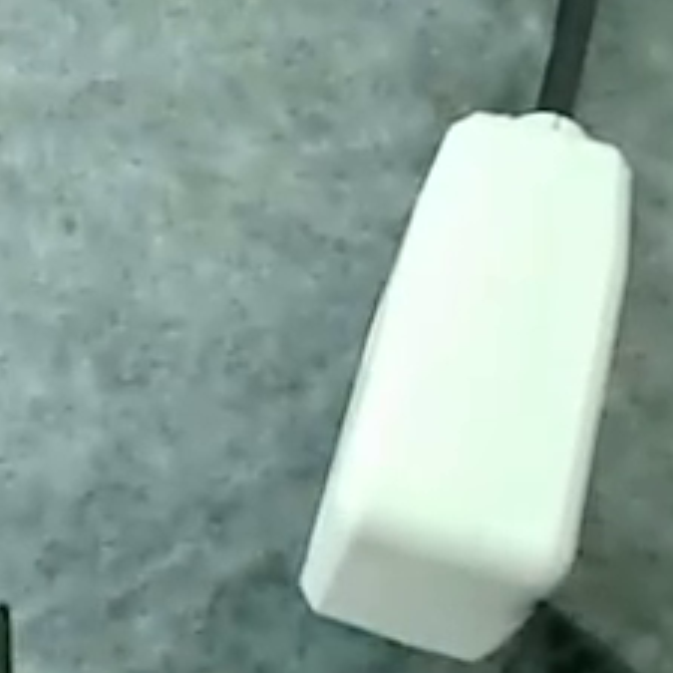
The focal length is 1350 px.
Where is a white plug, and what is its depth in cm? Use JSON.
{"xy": [447, 530], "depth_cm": 12.1}
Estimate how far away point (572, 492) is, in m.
0.123
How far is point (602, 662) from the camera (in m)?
0.116
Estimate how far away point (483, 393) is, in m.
0.125
